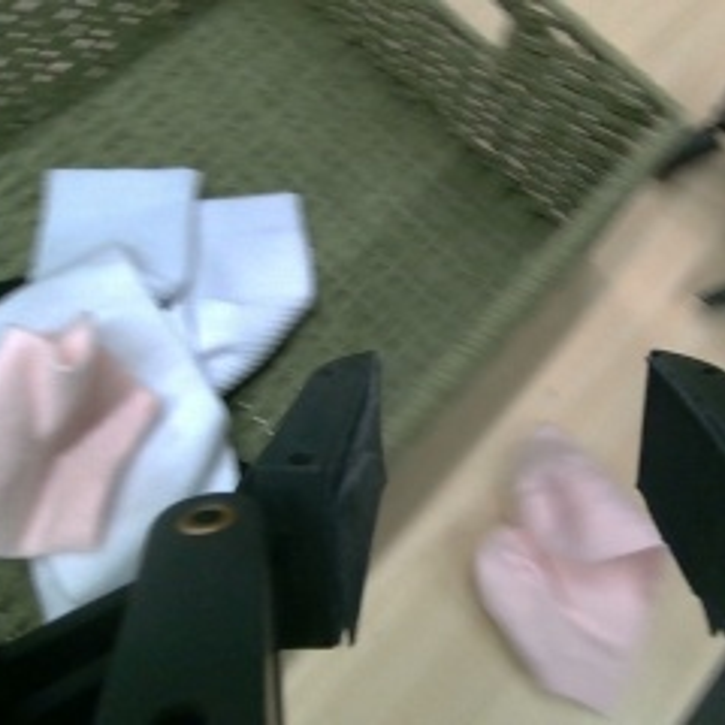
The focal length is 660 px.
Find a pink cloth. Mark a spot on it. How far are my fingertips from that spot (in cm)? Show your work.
Where the fingertips would meet: at (510, 400), depth ≈ 11.2 cm
Pink cloth: at (572, 563), depth ≈ 31.4 cm
Ahead = object depth - fingertip depth = 31.4 - 11.2 = 20.2 cm
Right of the fingertips ≈ 5.0 cm
Down from the fingertips ≈ 9.1 cm
Total distance = sqrt(ahead^2 + right^2 + down^2) = sqrt(20.2^2 + 5.0^2 + 9.1^2) = 22.7 cm
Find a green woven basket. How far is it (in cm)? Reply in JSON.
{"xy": [466, 149], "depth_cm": 36.5}
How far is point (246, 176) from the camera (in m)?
0.337
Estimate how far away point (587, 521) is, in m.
0.315
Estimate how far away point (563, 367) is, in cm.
34.2
